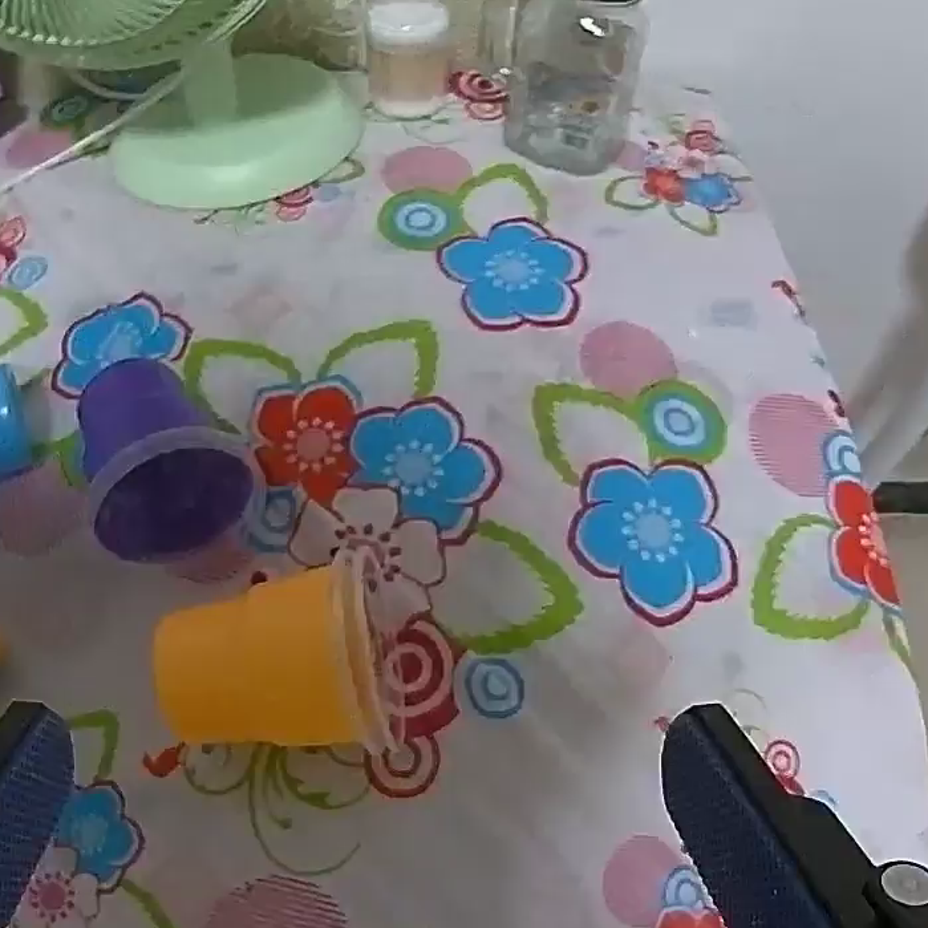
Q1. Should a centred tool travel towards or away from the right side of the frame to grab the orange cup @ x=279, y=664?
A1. Away from.

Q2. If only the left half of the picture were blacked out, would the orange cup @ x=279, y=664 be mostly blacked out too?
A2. Yes.

